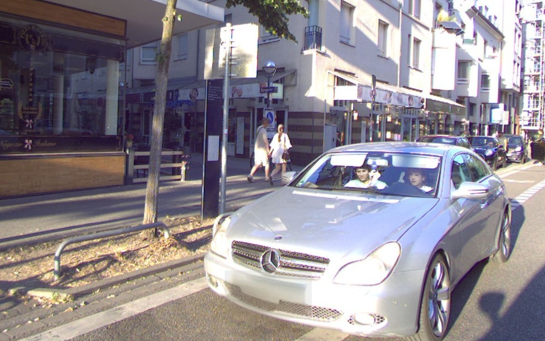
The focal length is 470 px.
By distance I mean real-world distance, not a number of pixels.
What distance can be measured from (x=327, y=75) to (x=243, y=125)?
457 cm

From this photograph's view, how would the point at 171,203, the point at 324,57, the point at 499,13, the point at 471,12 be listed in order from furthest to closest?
1. the point at 499,13
2. the point at 471,12
3. the point at 324,57
4. the point at 171,203

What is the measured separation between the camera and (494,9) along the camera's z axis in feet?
146

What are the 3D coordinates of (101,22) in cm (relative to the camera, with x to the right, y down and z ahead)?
(-363, -302, 935)

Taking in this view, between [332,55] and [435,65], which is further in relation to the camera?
[435,65]

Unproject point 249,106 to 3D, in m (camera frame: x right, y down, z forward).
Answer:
(-1.05, -2.74, 20.62)

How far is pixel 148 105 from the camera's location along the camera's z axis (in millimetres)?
28470

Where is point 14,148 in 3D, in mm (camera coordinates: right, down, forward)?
(-4753, -366, 8036)

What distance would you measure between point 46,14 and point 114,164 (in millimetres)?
3330

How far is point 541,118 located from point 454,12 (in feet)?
135

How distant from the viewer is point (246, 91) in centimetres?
1844

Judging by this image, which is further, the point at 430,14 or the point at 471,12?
the point at 471,12

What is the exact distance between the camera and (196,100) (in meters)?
23.4

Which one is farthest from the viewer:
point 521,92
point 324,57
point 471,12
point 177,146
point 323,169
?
point 521,92

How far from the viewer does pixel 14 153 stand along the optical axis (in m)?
8.01

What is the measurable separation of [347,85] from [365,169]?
43.8ft

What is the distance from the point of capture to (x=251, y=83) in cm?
1820

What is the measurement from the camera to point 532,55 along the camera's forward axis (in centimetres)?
5847

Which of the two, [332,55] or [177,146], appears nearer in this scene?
[177,146]

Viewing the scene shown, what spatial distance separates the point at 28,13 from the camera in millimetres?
7996

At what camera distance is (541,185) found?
14685mm

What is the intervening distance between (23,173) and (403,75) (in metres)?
20.9

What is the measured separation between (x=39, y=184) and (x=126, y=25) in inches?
154
